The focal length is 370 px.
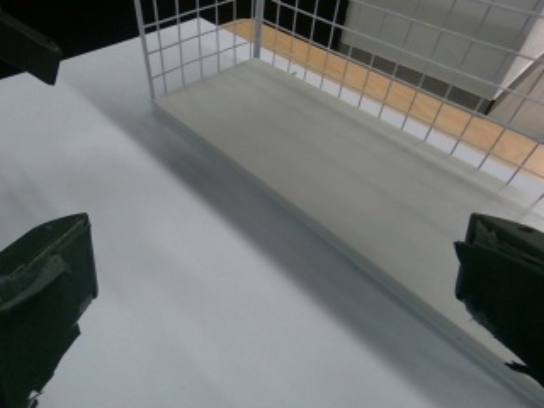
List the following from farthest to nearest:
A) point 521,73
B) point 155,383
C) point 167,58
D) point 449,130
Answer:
point 521,73 → point 167,58 → point 449,130 → point 155,383

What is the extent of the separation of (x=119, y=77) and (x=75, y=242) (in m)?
0.423

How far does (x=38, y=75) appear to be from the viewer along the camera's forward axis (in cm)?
21.0

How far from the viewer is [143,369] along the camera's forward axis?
0.212 m

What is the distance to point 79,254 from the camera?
7.5 centimetres

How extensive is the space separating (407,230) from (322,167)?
86 mm

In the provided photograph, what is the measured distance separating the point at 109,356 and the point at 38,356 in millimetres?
175

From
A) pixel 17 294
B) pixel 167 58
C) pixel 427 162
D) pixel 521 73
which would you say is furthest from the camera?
pixel 521 73

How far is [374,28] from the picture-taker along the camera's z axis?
1.664m

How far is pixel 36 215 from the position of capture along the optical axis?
28.3cm

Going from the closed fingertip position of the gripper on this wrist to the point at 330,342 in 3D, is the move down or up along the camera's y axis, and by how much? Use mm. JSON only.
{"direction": "down", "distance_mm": 78}

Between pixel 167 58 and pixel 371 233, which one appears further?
pixel 167 58

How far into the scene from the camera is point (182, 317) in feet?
0.774

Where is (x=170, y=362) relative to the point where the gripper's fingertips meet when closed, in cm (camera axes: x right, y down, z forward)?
(-6.0, 8.7, 10.3)

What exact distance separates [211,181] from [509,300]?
26.9 centimetres

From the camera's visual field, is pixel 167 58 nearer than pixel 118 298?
No

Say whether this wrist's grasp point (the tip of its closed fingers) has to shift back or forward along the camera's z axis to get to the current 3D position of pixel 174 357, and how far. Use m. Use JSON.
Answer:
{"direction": "forward", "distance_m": 0.105}

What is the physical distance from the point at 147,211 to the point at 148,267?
0.179 feet

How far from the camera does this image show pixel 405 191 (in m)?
0.308

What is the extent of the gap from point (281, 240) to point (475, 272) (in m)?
0.204

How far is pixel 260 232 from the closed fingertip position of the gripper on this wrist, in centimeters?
17.7

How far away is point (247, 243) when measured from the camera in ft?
0.920

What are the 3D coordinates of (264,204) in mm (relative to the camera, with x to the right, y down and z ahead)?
(-7, 1, 309)

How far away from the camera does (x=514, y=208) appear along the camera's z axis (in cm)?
30.4

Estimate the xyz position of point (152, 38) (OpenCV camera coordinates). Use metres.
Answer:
(-0.171, -0.236, 0.511)

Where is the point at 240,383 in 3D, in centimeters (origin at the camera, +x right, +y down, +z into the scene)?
(-1.8, 10.4, 21.2)

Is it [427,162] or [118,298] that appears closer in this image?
[118,298]
